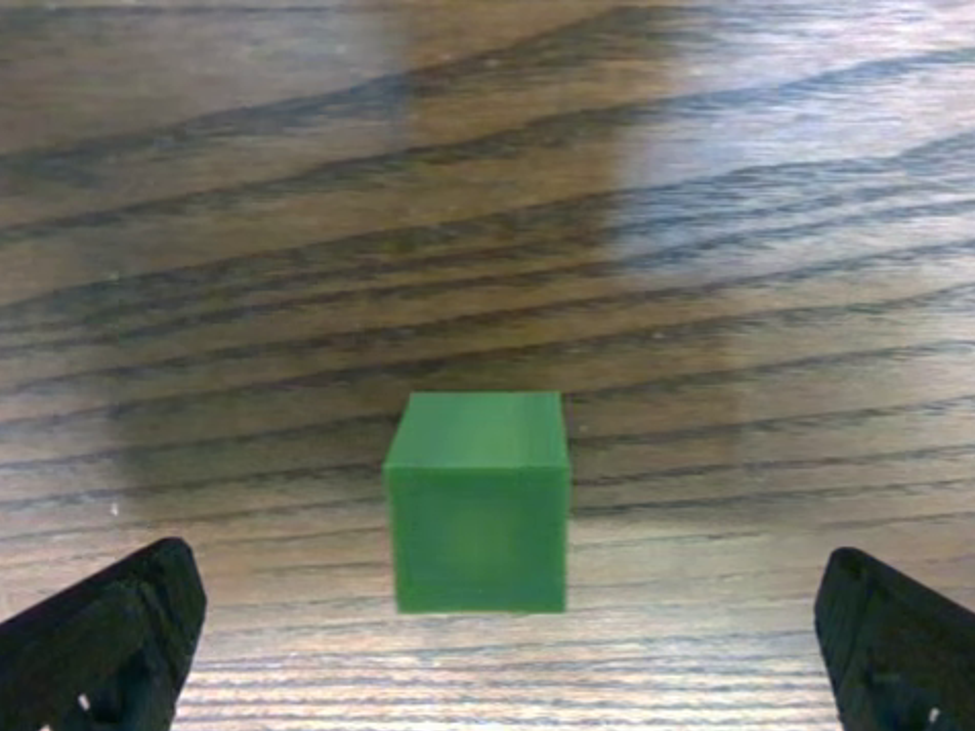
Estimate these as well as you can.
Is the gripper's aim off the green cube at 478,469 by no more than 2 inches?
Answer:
yes
